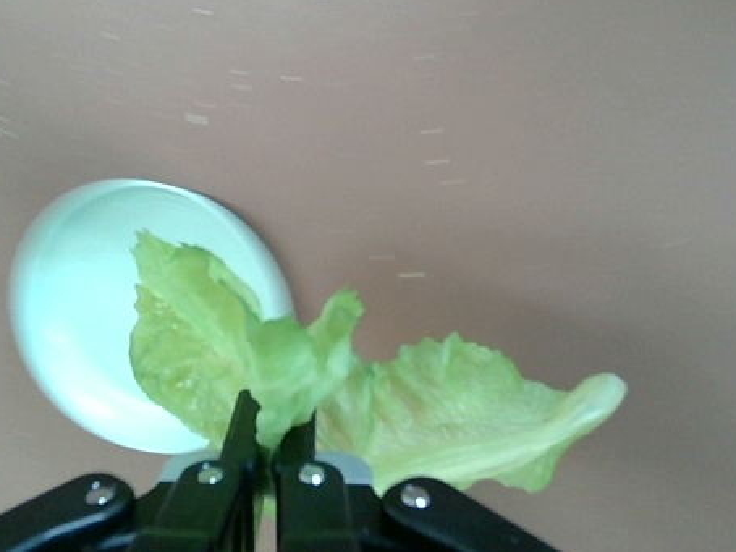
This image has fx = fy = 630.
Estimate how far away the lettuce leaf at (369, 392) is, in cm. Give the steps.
True size ≈ 13.0 cm
Endpoints: (136, 324), (565, 450)
Size in the image = sqrt((565 - 136)^2 + (450 - 324)^2) = 447 px
Depth = focal length * true size / size in the image = 630 * 13.0 / 447 = 18.3 cm
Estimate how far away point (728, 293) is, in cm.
38.6
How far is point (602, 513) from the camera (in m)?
0.42
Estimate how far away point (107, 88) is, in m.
0.43
